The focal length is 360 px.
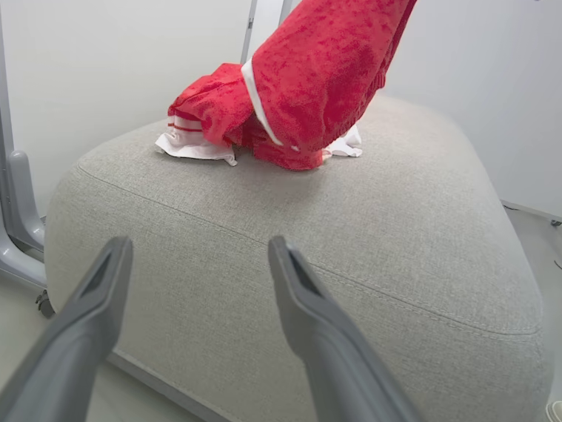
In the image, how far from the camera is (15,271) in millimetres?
567

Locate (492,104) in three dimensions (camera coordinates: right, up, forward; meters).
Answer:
(0.662, 0.335, 1.275)

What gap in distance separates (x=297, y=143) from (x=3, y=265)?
1.958ft

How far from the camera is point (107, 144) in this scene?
449mm

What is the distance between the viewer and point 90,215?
1.220ft

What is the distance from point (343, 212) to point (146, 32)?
2.412 ft

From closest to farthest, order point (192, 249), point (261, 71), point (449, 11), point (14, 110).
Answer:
1. point (261, 71)
2. point (192, 249)
3. point (14, 110)
4. point (449, 11)

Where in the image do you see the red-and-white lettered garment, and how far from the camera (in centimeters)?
(198,117), 39.3 centimeters

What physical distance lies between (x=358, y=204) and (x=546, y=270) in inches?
40.97

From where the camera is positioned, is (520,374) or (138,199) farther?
(138,199)

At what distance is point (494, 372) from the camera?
0.997ft

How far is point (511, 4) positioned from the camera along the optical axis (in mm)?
1159

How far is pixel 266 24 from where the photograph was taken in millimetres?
1406

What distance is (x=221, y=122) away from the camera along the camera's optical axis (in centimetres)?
37.4

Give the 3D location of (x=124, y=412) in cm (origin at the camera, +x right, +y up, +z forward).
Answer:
(-22.4, -29.5, 48.1)

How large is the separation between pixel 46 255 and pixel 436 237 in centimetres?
45.7

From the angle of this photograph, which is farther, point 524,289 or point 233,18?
point 233,18

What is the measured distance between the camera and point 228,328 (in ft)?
1.14
